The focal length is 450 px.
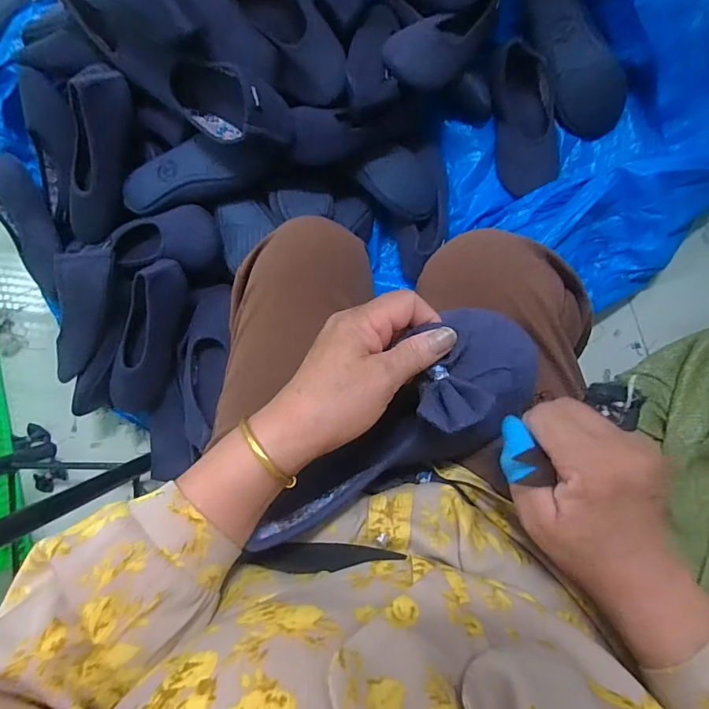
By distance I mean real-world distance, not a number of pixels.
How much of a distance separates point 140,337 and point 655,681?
71.3 cm

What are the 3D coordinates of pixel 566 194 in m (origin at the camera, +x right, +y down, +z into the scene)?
(0.339, -0.257, 0.717)

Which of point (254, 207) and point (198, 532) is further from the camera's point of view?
point (254, 207)

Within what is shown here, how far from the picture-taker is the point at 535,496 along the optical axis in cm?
25.3

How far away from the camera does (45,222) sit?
0.782 meters

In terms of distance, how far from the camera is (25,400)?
0.899 m

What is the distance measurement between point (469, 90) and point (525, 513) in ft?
2.525

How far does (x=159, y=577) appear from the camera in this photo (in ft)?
0.763

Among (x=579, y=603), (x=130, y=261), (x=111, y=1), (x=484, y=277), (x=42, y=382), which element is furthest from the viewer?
(x=42, y=382)

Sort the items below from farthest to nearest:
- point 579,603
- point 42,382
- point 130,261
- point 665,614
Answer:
point 42,382 > point 130,261 > point 579,603 > point 665,614

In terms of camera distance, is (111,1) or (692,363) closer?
(111,1)

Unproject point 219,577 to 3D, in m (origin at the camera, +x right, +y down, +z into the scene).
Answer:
(-0.079, 0.131, 0.262)

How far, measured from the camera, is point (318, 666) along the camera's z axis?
16.1 cm

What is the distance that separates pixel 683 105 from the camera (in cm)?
70.8

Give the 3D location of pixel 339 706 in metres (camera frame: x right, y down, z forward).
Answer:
(-0.005, 0.117, 0.148)

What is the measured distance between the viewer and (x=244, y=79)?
0.579 m

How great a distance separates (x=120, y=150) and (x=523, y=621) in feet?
2.582

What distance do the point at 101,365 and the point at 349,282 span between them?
0.570m

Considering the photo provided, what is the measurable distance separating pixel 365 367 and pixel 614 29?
0.758 m

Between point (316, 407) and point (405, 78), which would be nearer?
point (316, 407)

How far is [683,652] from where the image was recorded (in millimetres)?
234

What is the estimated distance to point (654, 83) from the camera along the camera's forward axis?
0.707m
